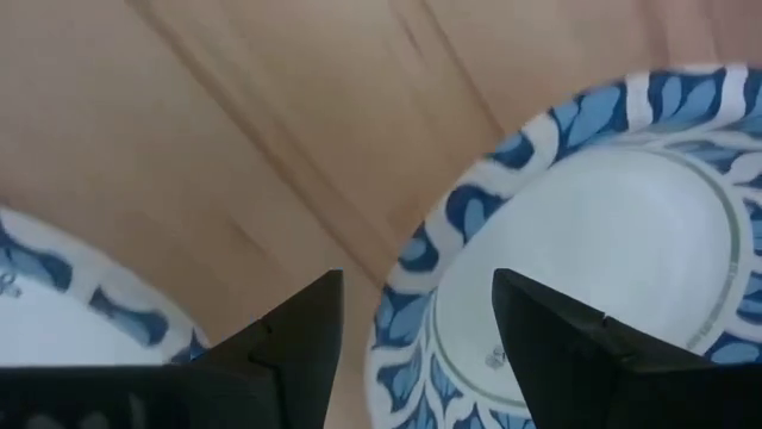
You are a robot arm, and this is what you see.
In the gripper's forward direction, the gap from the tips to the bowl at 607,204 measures 50 millimetres.
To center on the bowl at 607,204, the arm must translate right.
